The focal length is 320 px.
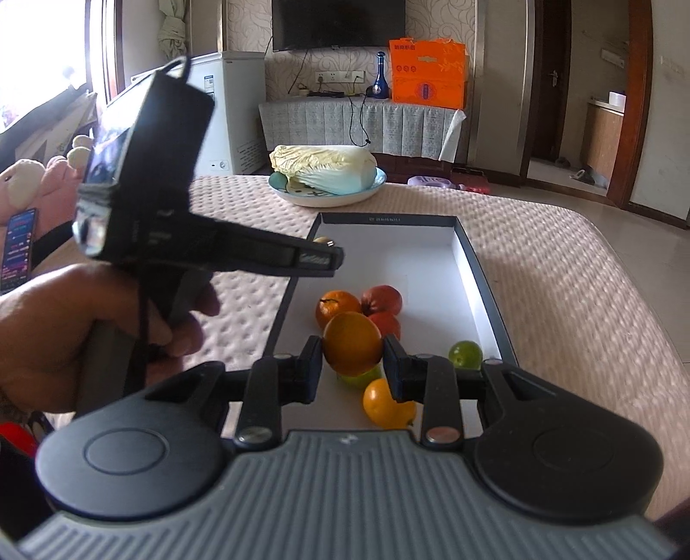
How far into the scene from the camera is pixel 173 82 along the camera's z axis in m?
0.09

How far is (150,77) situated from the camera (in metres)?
0.09

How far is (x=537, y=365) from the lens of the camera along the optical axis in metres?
0.24

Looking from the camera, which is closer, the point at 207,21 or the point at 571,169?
the point at 207,21

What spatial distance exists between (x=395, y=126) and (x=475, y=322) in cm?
160.5

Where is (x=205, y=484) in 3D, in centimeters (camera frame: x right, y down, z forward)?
(-2.4, 3.6, 4.0)

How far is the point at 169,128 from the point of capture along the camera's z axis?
0.10 meters

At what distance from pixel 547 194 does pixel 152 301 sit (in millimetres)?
2478

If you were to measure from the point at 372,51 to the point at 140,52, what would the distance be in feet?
5.77

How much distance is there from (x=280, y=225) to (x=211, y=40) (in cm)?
243.7

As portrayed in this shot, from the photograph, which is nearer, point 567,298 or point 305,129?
point 567,298

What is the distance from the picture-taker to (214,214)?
0.50 meters

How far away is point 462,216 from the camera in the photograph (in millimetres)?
478

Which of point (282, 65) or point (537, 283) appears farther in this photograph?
point (282, 65)

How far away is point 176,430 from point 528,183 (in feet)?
8.25

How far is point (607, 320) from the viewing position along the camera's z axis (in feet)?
0.89

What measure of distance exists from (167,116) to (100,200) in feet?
0.14

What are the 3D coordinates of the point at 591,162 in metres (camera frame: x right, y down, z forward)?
(2.428, -1.028, 2.433)

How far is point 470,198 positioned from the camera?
1.790ft

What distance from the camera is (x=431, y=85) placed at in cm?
148.6

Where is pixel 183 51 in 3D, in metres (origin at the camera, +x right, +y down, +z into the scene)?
(-1.346, -1.731, 1.914)

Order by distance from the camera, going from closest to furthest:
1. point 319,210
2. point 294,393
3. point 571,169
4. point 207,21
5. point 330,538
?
point 330,538
point 294,393
point 319,210
point 207,21
point 571,169

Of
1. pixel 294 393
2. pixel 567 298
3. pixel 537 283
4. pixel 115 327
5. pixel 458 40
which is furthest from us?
pixel 458 40
